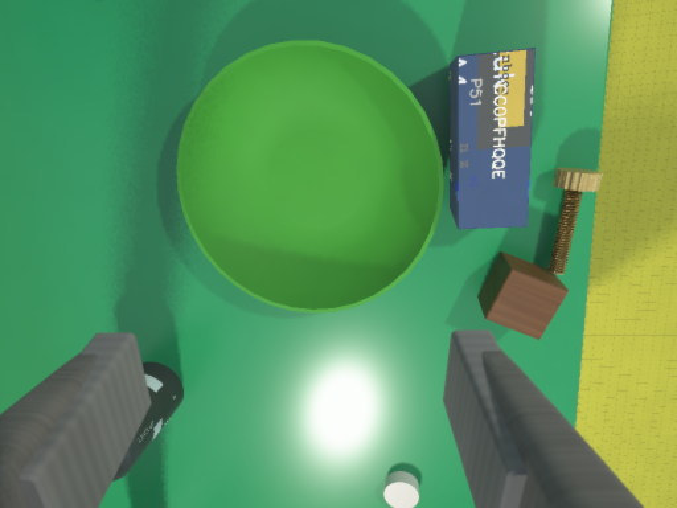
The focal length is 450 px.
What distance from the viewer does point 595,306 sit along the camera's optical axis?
4.131 ft

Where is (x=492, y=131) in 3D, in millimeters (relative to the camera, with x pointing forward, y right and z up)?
(263, 90, 71)

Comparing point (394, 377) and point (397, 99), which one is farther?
point (394, 377)

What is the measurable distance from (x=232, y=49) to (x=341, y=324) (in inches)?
9.21

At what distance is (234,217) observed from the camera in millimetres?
356

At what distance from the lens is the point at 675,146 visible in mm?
1107

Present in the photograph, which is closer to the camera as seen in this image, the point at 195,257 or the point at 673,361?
the point at 195,257

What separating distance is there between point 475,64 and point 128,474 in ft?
1.68

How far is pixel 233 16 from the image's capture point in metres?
0.33

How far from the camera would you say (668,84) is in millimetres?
1068

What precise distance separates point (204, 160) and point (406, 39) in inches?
6.64

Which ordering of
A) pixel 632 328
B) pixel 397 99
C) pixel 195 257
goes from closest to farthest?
pixel 397 99
pixel 195 257
pixel 632 328

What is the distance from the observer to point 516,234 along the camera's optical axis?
1.123ft

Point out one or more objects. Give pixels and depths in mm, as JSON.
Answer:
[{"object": "cube", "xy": [521, 295], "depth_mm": 313}, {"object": "bowl", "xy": [310, 176], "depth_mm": 349}, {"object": "cap", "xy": [401, 490], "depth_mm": 417}, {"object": "bolt", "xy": [569, 211], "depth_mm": 313}, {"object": "box", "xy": [491, 138], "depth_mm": 264}]

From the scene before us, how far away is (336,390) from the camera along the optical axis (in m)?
0.41

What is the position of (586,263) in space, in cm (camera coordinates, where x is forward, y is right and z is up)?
(34.1, 18.8, -0.8)

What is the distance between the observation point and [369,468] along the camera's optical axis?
0.43 meters

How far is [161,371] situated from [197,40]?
290 mm
